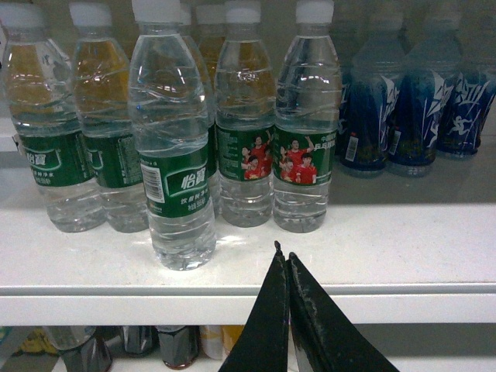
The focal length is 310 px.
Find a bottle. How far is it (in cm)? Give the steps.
Location: (40, 98)
Endpoints: (14, 124), (75, 109)
Span in pixels = √((75 - 14)² + (124 - 109)²) = 63 px
Physical span ≈ 5.6 cm
Depth = focal length × physical span / span in pixels = 310 × 5.6 / 63 = 27.6 cm
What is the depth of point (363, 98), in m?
0.416
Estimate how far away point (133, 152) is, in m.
0.305
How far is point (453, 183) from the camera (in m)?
0.449
